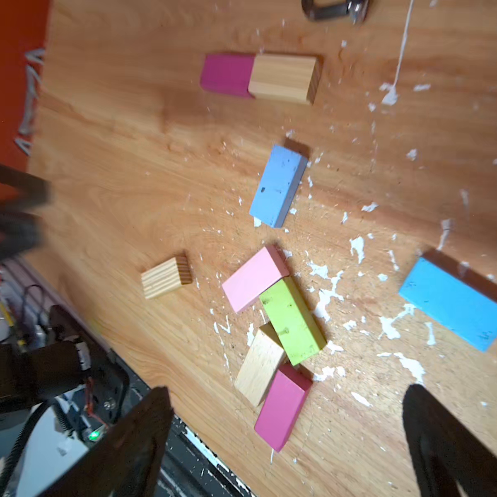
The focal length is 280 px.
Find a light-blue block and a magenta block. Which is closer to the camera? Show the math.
Light-blue block: pixel (433, 290), depth ≈ 18.0 cm
Magenta block: pixel (290, 387), depth ≈ 22.8 cm
Compare the depths: 18.0 < 22.8
Closer: light-blue block
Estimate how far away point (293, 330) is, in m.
0.23
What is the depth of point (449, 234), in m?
0.19
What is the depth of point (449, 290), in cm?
17.5
